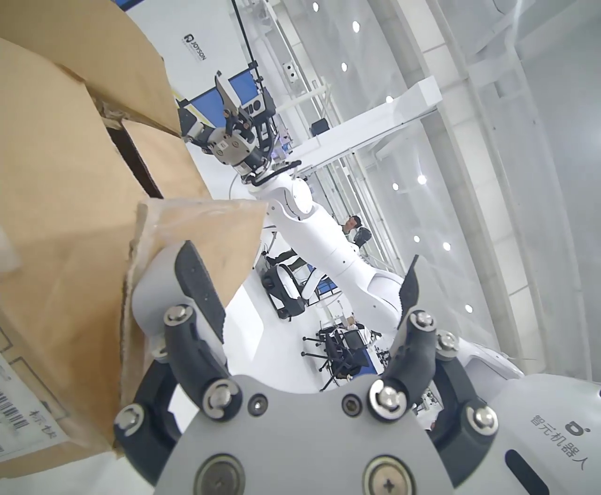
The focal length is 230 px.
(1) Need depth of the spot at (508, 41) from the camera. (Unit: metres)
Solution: Around 4.89 m
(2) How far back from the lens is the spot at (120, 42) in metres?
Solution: Around 0.22 m
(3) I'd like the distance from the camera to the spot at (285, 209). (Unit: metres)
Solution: Around 0.43 m
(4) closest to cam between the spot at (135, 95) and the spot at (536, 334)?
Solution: The spot at (135, 95)
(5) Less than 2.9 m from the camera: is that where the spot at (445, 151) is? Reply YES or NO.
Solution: NO
